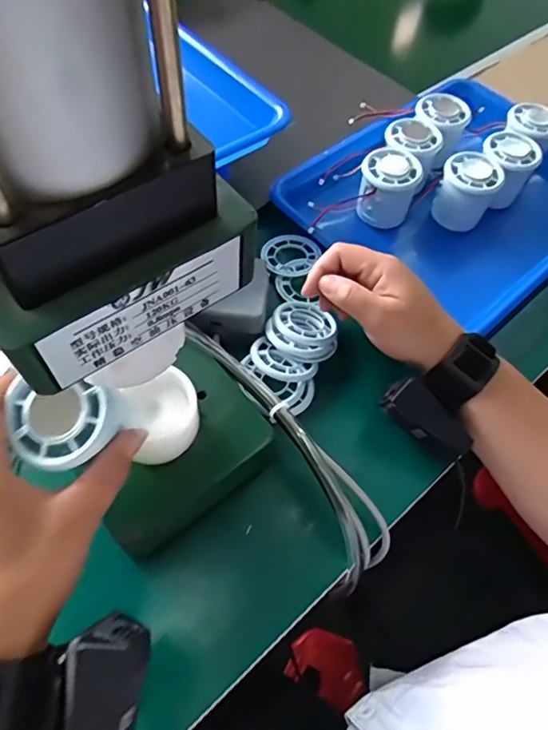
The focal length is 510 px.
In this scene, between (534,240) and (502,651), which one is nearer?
(502,651)

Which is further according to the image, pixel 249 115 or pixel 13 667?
pixel 249 115

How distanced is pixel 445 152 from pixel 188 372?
37.0 cm

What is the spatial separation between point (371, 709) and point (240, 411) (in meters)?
0.215

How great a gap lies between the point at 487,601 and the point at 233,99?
579mm

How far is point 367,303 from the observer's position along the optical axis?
1.207 ft

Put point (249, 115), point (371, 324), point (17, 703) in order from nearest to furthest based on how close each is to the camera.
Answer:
point (17, 703)
point (371, 324)
point (249, 115)

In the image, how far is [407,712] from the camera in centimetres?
31.5

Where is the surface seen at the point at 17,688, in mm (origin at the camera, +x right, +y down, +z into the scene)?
(-107, 135, 213)

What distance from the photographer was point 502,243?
1.905ft

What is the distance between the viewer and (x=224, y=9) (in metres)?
0.692

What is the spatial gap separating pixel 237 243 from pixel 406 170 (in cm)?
36.5

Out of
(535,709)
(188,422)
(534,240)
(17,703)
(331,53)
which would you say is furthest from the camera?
(331,53)

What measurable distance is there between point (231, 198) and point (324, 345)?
0.258 m

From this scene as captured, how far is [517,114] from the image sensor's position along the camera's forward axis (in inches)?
21.88

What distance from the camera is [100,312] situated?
0.161 metres

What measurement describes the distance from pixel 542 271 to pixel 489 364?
0.285 m

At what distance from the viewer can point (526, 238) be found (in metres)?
0.585

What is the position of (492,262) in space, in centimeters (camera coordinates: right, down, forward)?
(25.1, -11.8, 58.7)

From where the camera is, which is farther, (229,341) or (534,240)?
(534,240)

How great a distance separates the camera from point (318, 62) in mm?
673

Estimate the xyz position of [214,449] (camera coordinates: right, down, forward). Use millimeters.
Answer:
(-42, 59, 360)

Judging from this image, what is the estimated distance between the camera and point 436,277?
60.4 centimetres
